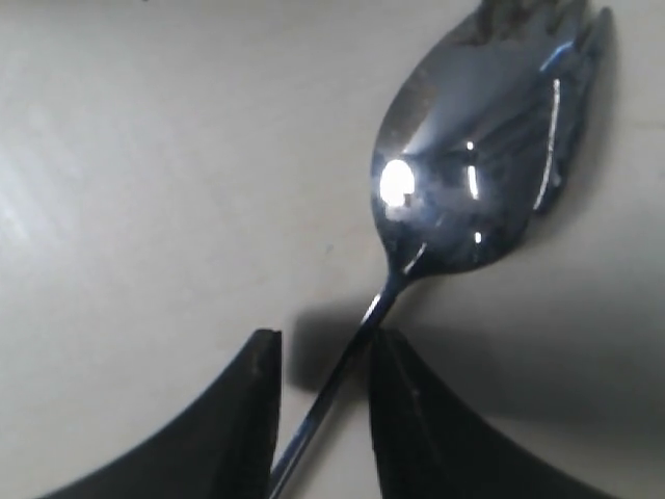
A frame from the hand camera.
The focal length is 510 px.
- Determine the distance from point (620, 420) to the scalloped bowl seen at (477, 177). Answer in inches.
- 2.6in
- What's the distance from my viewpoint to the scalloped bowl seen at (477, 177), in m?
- 0.107m
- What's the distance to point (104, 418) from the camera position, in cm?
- 14.3cm
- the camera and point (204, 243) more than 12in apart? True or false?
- False
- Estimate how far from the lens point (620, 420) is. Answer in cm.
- 11.9cm
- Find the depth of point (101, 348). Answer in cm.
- 13.8cm
